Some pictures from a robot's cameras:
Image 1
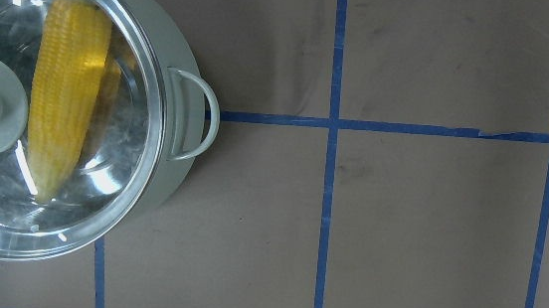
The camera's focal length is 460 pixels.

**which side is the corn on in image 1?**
left

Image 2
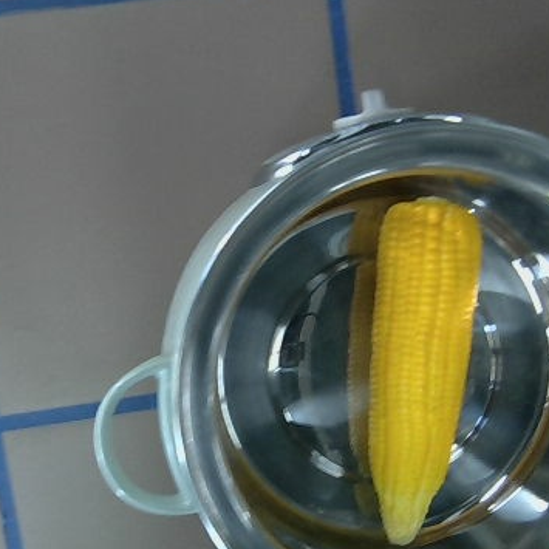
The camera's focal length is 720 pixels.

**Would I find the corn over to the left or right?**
right

